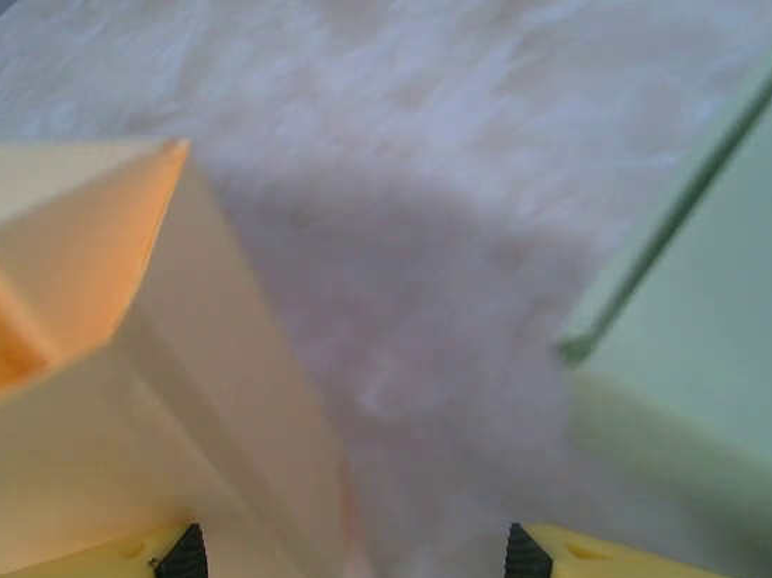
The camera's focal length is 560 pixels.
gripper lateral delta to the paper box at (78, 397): 3.6 cm to the left
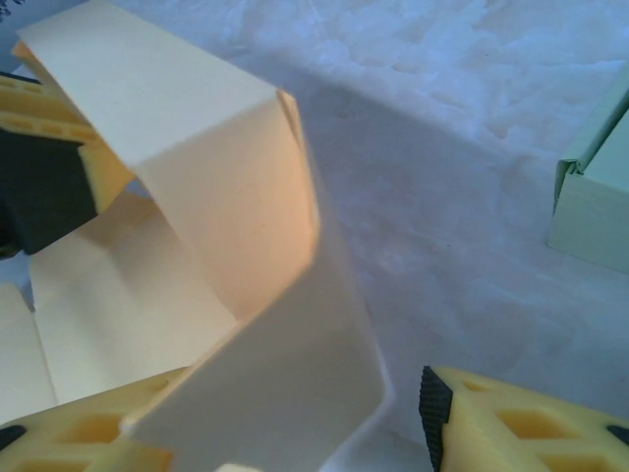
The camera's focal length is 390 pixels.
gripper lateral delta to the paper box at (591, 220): 9.0 cm to the right
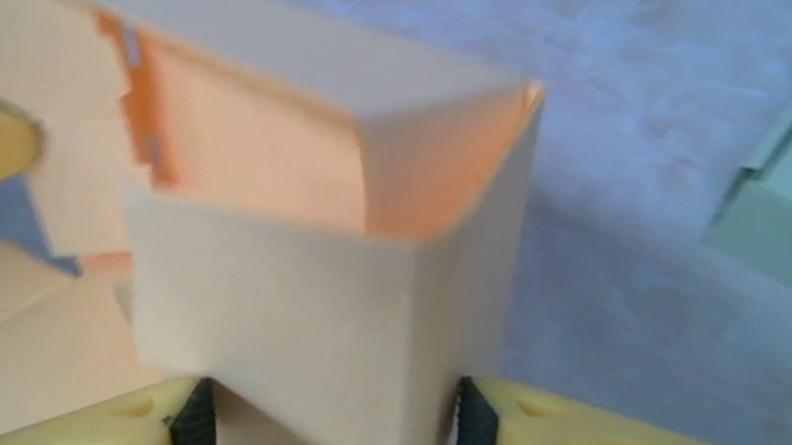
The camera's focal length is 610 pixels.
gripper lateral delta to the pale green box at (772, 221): 16.3 cm to the right
